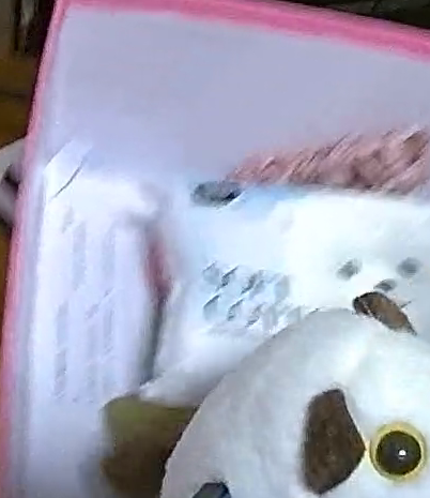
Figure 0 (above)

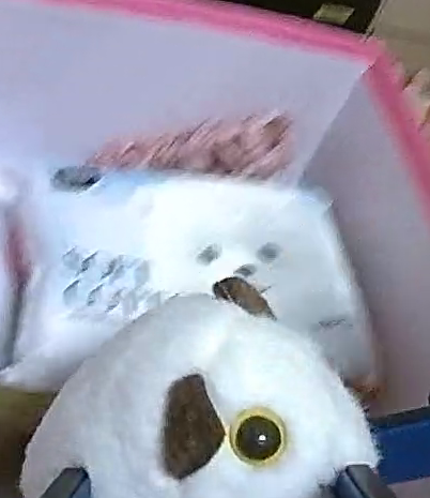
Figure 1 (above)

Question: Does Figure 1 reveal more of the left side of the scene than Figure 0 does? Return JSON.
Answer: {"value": "no"}

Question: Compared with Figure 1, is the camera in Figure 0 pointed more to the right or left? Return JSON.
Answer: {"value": "left"}

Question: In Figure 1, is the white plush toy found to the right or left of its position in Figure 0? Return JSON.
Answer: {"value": "left"}

